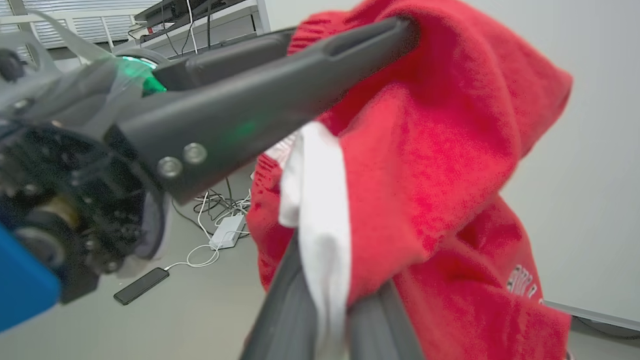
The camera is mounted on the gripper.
What's the distance between the surface at (263, 143) and the surface at (385, 58)? A rough figure will do. -> I'd say 40 mm.
What's the distance between the surface at (590, 327) and the surface at (70, 199)? A rough figure will do. -> I'd say 869 mm.
What's the distance between the surface at (196, 303) and the surface at (258, 137)? A rough figure will do. -> I'd say 993 mm.
